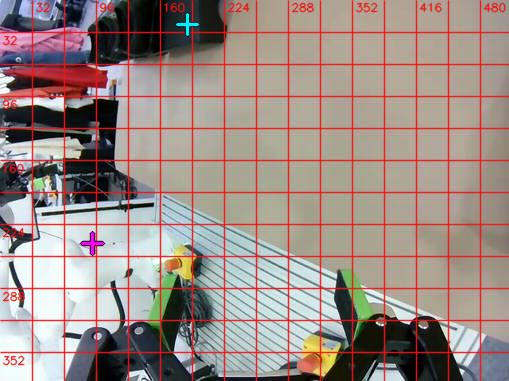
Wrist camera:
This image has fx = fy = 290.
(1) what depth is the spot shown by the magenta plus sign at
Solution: 1068 millimetres
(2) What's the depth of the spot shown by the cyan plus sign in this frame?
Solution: 489 millimetres
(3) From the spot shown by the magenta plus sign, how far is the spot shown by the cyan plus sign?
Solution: 964 millimetres
